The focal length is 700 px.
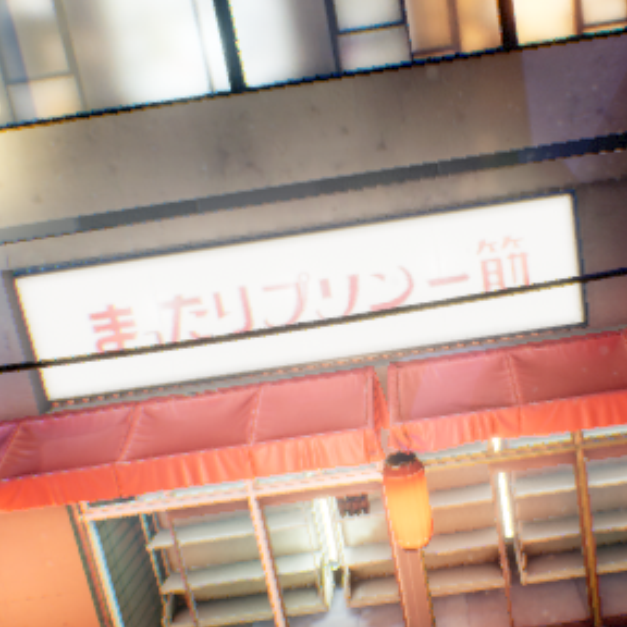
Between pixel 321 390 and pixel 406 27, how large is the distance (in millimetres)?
4159

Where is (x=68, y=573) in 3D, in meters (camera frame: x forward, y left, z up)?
(8.66, 2.77, -3.04)

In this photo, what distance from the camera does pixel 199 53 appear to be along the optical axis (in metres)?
8.24

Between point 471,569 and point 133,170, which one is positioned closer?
point 133,170

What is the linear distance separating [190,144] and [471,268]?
10.4ft

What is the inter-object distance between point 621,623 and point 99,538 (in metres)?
6.41

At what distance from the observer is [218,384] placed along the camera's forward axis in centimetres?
818

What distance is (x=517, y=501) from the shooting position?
9607mm

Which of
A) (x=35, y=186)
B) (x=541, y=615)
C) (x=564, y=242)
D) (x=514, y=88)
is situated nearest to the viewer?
(x=514, y=88)

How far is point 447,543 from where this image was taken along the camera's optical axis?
9.54 meters

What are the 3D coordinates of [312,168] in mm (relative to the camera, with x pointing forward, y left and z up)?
(7265, -36, 1481)

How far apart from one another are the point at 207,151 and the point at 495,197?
302 cm

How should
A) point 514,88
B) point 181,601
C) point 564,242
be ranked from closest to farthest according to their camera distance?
point 514,88 → point 564,242 → point 181,601

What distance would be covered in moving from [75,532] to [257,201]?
4.40 metres

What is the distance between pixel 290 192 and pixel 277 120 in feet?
2.36

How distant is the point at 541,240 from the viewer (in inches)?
285

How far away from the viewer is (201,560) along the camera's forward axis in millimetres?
10522

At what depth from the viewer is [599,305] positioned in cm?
733

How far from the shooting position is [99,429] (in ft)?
25.7

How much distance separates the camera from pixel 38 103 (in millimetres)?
8653

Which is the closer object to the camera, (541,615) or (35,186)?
(35,186)

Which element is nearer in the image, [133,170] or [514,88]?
[514,88]

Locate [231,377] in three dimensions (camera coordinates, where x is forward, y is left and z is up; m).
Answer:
(8.11, 0.86, -0.73)
